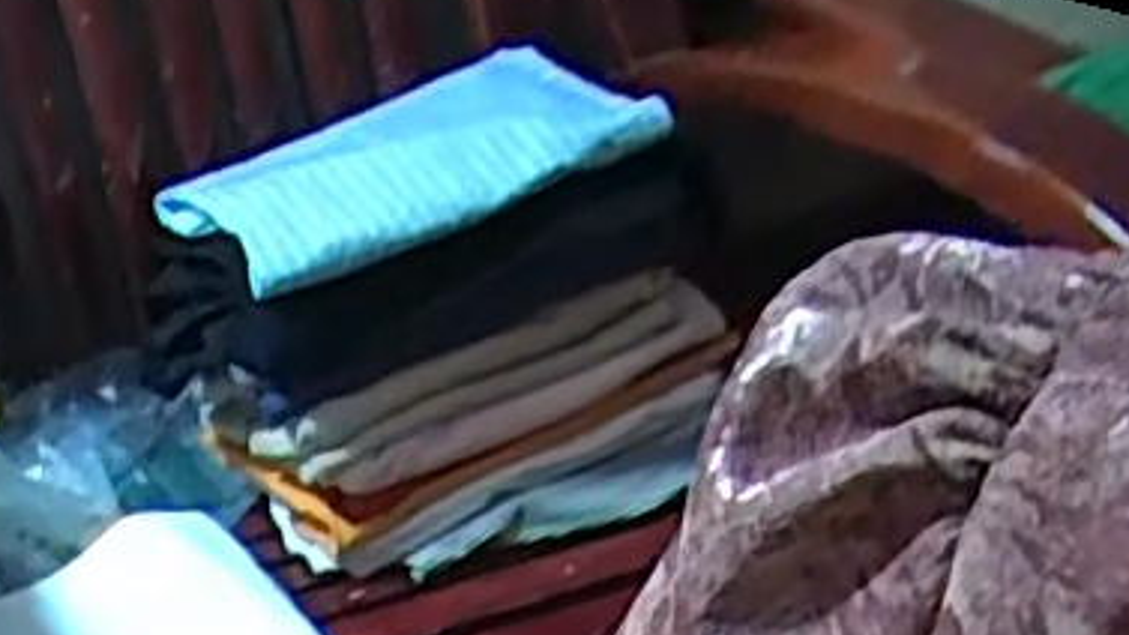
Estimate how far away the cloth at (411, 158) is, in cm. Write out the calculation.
Edges: (245, 268), (660, 96)
Actual size ≈ 24.2 cm
Size in pixels = √((660 - 245)² + (268 - 96)²) = 449 px
Focal length ≈ 1680 px
Distance = focal length · actual size / size in pixels = 1680 · 24.2 / 449 = 90.5 cm
